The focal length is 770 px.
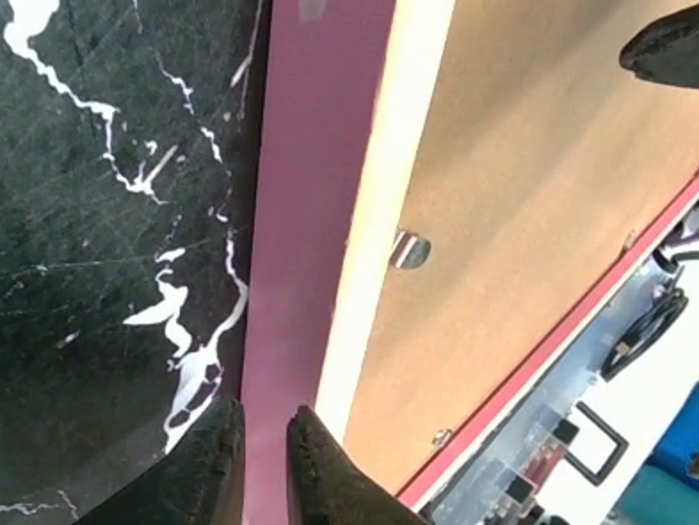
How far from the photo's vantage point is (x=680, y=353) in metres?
2.87

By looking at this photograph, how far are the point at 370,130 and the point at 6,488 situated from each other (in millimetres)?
80

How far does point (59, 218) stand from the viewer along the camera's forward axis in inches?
3.83

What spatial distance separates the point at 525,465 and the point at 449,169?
0.84 meters

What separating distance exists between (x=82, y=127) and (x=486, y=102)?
0.11 metres

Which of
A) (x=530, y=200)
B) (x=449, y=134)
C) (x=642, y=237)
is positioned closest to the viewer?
(x=449, y=134)

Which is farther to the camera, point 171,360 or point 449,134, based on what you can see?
point 449,134

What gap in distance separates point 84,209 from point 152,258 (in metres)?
0.02

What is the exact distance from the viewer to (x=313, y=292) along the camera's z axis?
13.4 cm

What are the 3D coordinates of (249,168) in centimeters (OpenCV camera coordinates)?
(-1.7, -1.5, 12.7)

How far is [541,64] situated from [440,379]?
0.13 meters

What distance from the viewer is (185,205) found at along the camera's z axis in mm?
118

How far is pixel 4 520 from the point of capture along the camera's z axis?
0.12 m

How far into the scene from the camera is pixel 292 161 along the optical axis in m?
0.12

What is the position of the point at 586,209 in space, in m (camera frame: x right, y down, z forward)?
(0.096, -0.021, 0.329)

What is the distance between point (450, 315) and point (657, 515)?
9.026ft

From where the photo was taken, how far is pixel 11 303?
98 mm

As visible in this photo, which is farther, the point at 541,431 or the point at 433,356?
the point at 541,431

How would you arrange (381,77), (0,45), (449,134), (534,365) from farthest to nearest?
(534,365) > (449,134) > (381,77) > (0,45)

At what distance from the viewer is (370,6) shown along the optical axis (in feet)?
0.32

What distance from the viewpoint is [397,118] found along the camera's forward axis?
0.11 m

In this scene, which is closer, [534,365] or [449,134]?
[449,134]

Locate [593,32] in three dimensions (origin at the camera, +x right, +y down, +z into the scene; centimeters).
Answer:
(6.5, -6.1, 21.9)
